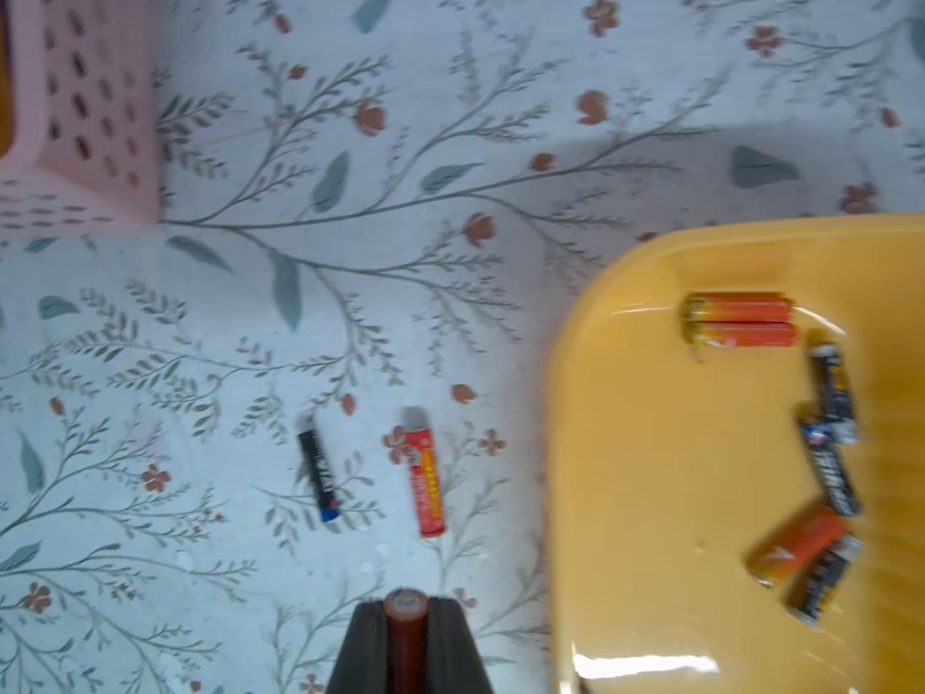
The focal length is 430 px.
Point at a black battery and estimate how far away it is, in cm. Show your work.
Location: (820, 582)
Edges: (799, 619), (851, 534)
Size in the image = √((851 − 799)² + (619 − 534)²) = 100 px
Actual size ≈ 4.2 cm
Distance = focal length × actual size / size in the image = 430 × 4.2 / 100 = 18.1 cm
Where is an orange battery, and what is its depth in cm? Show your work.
Location: (803, 540)
Edges: (755, 578), (837, 514)
Size in the image = √((837 − 755)² + (578 − 514)²) = 104 px
Actual size ≈ 4.5 cm
Distance = focal length × actual size / size in the image = 430 × 4.5 / 104 = 18.6 cm
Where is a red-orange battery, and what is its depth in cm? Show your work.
Location: (710, 334)
Edges: (687, 334), (796, 334)
Size in the image = 796 − 687 = 109 px
Actual size ≈ 4.5 cm
Distance = focal length × actual size / size in the image = 430 × 4.5 / 109 = 17.8 cm
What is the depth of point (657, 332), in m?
0.198
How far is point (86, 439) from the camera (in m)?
0.226
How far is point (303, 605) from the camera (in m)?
0.218
